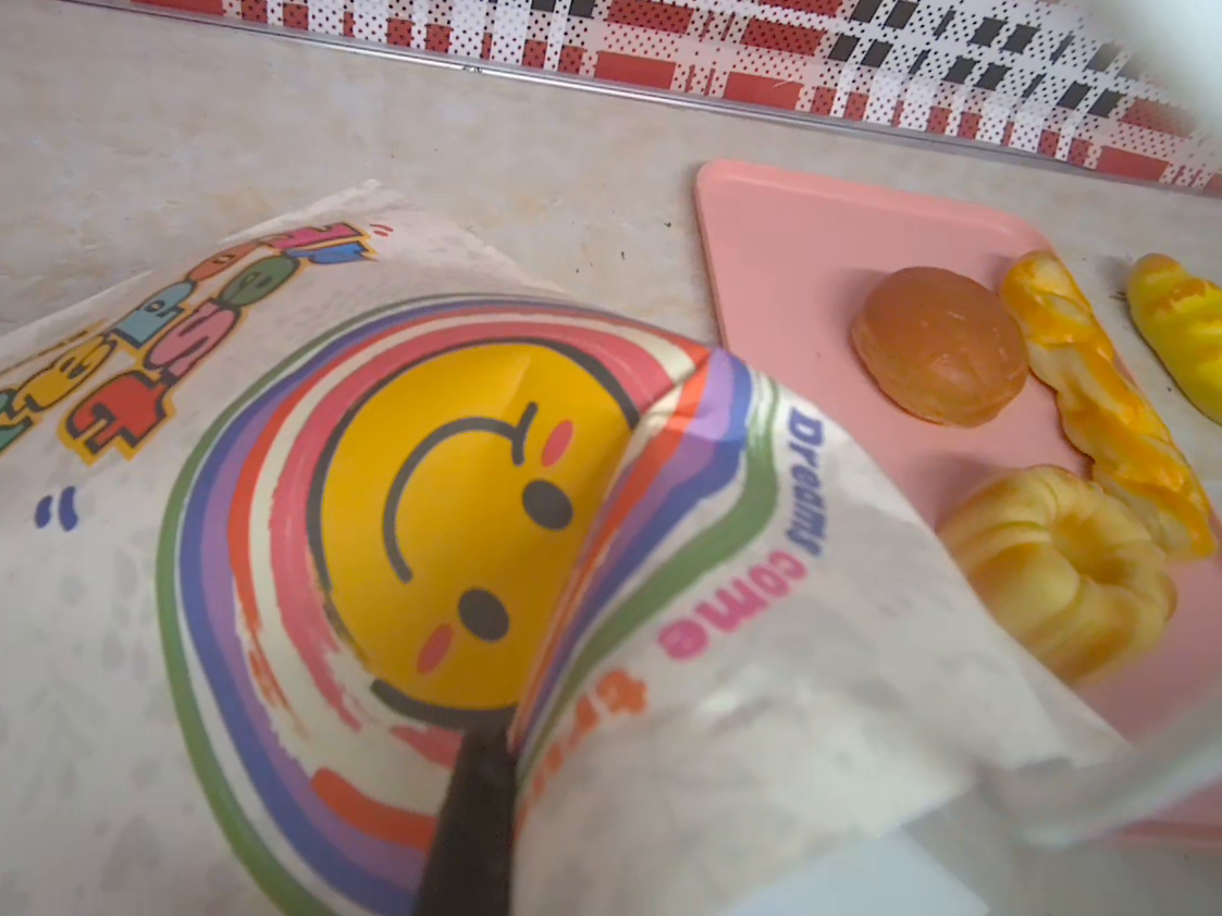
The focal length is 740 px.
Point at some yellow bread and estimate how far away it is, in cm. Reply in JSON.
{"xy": [1057, 558], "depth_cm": 32.0}
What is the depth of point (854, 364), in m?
0.433
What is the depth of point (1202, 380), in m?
0.465
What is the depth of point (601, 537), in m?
0.110
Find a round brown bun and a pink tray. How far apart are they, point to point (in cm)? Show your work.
Round brown bun: pixel (934, 331), depth ≈ 40.3 cm
Pink tray: pixel (803, 236), depth ≈ 49.7 cm
Offset in the image plane ≈ 7.1 cm
Depth offset = 49.7 - 40.3 = 9.4 cm
Total distance = sqrt(offset in the image plane^2 + depth offset^2) = sqrt(7.1^2 + 9.4^2) = 11.8 cm
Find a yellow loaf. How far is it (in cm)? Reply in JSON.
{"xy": [1115, 426], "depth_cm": 40.9}
